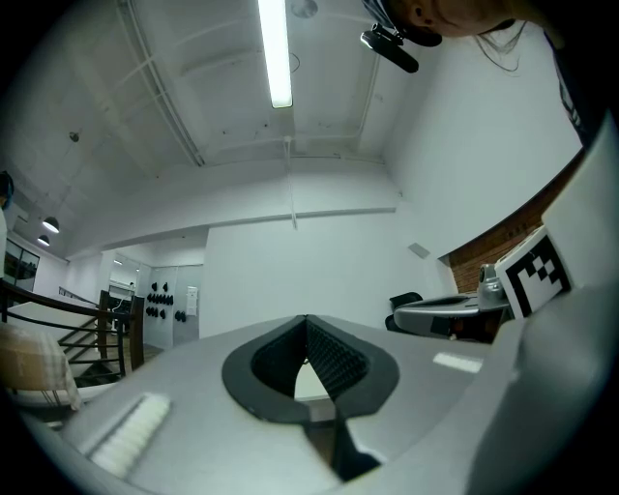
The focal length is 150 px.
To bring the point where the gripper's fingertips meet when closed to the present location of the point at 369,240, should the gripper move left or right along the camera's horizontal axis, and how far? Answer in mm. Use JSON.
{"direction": "right", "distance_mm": 697}

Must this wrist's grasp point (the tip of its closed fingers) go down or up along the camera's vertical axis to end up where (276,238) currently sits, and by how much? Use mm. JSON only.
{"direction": "up", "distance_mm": 125}

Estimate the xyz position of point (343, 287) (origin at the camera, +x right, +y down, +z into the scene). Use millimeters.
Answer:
(359, 400, 1310)

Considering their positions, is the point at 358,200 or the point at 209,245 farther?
the point at 358,200

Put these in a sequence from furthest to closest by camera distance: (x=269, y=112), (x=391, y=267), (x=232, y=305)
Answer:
1. (x=269, y=112)
2. (x=391, y=267)
3. (x=232, y=305)

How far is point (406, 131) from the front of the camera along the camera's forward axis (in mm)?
1372

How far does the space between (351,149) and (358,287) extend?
6.957ft

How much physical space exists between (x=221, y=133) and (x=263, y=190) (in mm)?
1272

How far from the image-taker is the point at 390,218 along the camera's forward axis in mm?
1642

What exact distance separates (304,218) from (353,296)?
3.166 feet

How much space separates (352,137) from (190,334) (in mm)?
5560

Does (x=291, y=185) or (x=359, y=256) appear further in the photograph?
(x=291, y=185)

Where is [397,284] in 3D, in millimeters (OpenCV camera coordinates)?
(925, 402, 1305)

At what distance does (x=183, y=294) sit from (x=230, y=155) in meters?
3.817

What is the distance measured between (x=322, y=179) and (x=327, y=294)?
4.673ft

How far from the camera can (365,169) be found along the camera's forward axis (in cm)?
191.8

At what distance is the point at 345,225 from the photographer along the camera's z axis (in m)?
1.588

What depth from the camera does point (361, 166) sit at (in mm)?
1940

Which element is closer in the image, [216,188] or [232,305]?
[232,305]

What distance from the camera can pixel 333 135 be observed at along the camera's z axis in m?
1.805

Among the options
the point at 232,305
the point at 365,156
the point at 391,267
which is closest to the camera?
the point at 232,305

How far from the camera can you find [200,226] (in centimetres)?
157.6

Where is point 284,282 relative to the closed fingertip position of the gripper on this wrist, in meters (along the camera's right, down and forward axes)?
(-0.201, 0.302, 1.226)

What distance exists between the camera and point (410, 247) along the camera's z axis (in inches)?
57.38

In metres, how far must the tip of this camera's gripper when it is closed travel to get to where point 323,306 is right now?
1.246

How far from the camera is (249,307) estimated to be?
4.065 feet

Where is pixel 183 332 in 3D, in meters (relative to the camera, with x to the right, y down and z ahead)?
(-3.242, 2.320, 2.842)
